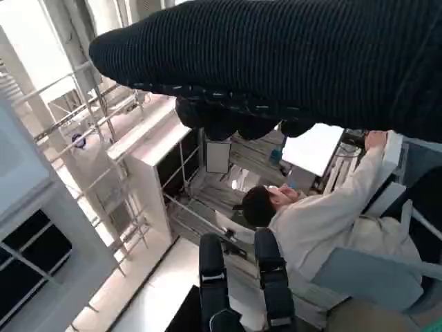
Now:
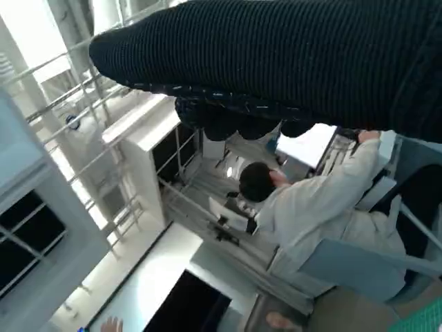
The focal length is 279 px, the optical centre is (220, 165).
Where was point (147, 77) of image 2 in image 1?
on the gripper
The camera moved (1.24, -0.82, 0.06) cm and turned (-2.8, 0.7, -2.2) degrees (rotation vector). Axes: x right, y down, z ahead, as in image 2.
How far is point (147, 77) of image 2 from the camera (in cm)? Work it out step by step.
Match in image 1: it moves with the camera, so can't triangulate
Depth ≈ 8.4 cm
